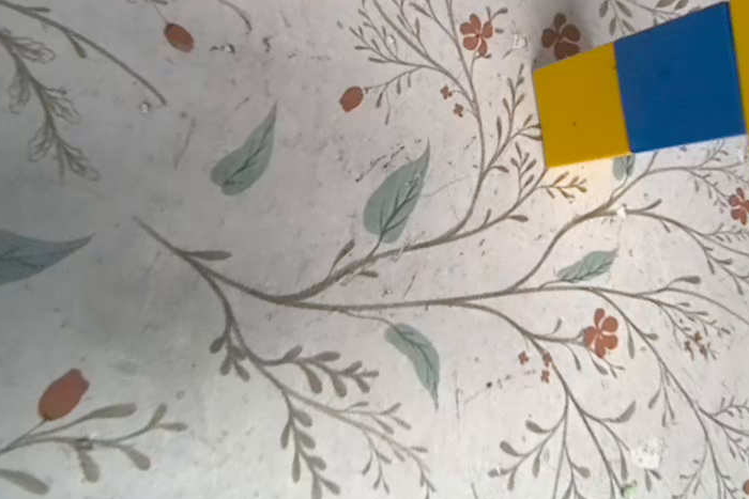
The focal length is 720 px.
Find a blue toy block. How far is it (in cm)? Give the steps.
Location: (676, 62)
Edge pixels: (670, 22), (688, 142)
Apparent size = √((688 − 670)² + (142 − 22)²) = 121 px
Real size ≈ 3.0 cm
Depth = focal length × real size / apparent size = 720 × 3.0 / 121 = 17.9 cm
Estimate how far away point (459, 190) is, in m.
0.223
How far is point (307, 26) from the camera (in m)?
0.204
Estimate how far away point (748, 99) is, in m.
0.157
